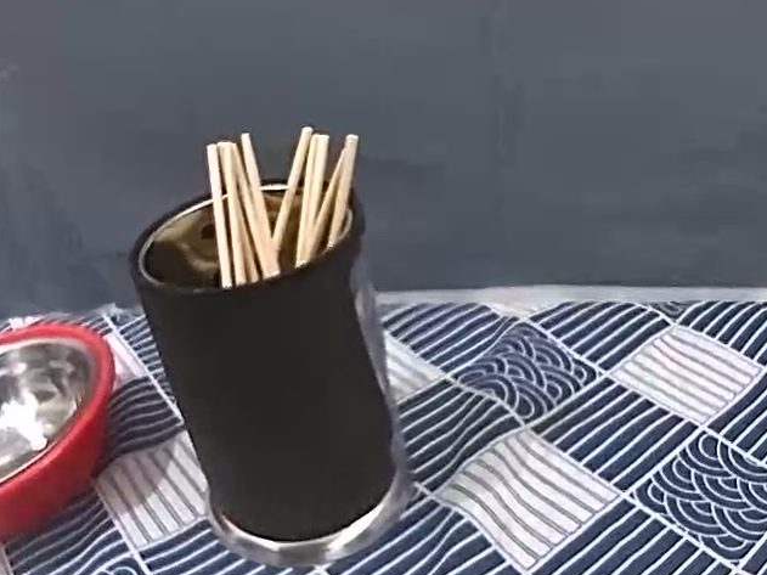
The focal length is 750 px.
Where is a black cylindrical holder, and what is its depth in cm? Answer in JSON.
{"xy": [275, 371], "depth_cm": 30.9}
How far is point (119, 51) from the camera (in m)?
0.437
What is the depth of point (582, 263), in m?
0.506
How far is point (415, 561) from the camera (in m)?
0.369
